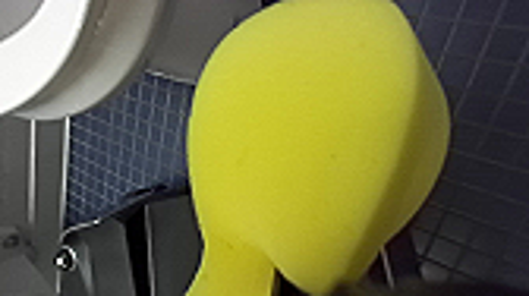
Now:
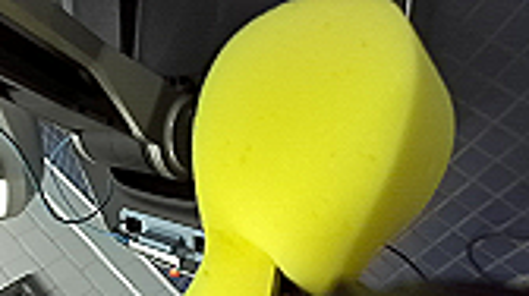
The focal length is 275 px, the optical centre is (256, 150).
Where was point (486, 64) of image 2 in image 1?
[484, 234]
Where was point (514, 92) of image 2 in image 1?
[525, 257]
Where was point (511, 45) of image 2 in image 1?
[500, 217]
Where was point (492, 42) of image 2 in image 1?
[481, 215]
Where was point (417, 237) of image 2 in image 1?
out of view
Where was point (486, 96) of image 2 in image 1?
[498, 262]
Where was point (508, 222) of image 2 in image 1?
out of view
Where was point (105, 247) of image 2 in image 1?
out of view
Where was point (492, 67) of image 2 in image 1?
[491, 237]
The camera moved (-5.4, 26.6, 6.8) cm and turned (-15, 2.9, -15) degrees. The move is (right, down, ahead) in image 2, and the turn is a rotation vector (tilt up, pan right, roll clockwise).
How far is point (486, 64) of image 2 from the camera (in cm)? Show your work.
Match in image 1: (484, 234)
Lens distortion: small
Without the rotation = (484, 234) rotated by (15, -2.9, 15) degrees = (430, 207)
Shift in y = 207 - 64 = 143 px
Pixels from centre = 207 - 150 = 57 px
Depth = (focal length * move down - pixels from centre * move ahead) / shift = (275 * 26.6 - 57 * 6.8) / 143 = (7315 - 387.6) / 143 = 6927.4 / 143 = 48.4 cm
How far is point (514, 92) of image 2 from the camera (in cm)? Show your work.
Match in image 1: (525, 257)
Lens distortion: small
Without the rotation = (525, 257) rotated by (15, -2.9, 15) degrees = (455, 233)
Shift in y = 233 - 92 = 141 px
Pixels from centre = 233 - 150 = 83 px
Depth = (focal length * move down - pixels from centre * move ahead) / shift = (275 * 26.6 - 83 * 6.8) / 141 = (7315 - 564.4) / 141 = 6750.6 / 141 = 47.9 cm
